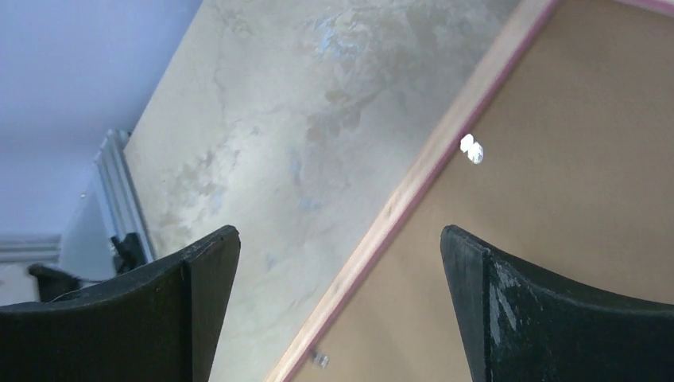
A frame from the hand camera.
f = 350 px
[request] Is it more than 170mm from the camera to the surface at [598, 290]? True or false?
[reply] False.
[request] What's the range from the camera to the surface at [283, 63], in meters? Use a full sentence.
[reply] From where the picture was taken, the surface at [283, 63] is about 0.338m away.
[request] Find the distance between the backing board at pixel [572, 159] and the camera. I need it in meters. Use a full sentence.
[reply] Along the camera's viewing axis, the backing board at pixel [572, 159] is 0.188m out.
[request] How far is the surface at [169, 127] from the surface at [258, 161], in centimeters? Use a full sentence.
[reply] A string stretched from the surface at [169, 127] to the surface at [258, 161] would measure 19.6cm.
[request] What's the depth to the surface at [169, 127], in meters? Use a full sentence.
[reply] The surface at [169, 127] is at a depth of 0.463m.
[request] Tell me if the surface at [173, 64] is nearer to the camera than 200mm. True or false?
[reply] False.
